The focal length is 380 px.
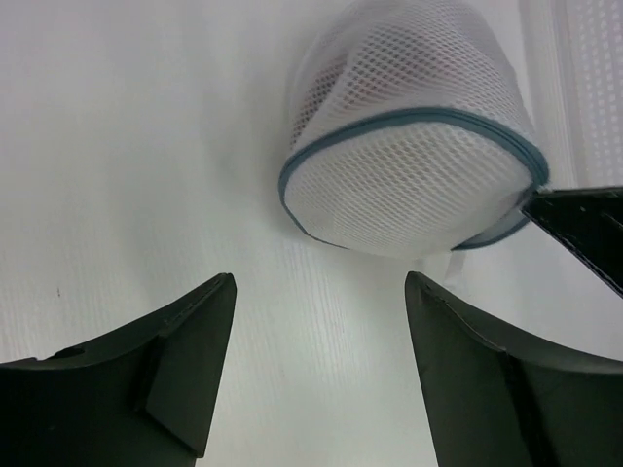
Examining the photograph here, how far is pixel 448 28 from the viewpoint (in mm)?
201

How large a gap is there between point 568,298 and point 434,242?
0.902 feet

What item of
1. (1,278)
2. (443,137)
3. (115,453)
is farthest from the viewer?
(1,278)

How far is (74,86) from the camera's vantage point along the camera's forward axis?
0.262 metres

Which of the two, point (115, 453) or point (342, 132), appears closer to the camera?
point (115, 453)

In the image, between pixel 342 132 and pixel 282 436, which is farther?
pixel 282 436

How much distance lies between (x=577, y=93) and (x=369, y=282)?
32.2 cm

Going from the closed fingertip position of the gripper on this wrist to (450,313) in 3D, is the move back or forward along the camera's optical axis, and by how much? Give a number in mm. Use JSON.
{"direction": "back", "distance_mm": 50}

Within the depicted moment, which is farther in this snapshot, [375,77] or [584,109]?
[584,109]

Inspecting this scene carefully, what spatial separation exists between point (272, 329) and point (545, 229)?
20.6cm

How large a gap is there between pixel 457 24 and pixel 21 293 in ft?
1.038

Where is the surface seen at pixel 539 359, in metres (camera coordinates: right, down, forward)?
(0.040, 0.022, 0.067)

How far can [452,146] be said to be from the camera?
0.186 m

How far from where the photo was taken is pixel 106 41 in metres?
0.269

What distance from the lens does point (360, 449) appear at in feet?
1.086

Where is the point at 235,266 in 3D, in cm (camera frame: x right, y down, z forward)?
(-6.4, 2.5, 29.7)

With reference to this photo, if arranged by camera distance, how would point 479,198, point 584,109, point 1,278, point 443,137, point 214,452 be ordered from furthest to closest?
1. point 584,109
2. point 214,452
3. point 1,278
4. point 479,198
5. point 443,137

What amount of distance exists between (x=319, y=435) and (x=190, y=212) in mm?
213

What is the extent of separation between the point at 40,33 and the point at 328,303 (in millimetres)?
286

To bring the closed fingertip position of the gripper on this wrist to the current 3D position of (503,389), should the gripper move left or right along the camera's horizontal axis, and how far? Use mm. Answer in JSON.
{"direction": "right", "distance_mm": 34}

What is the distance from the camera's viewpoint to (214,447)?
0.290 meters

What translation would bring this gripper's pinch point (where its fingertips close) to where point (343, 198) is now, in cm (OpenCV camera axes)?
(1.5, -4.0, 7.3)

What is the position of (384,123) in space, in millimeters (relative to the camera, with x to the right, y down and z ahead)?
(33, -55, 187)

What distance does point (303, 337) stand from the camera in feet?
1.034

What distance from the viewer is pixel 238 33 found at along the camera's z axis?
0.301 meters

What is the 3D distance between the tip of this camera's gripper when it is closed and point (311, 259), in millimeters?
170

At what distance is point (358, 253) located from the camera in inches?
13.10
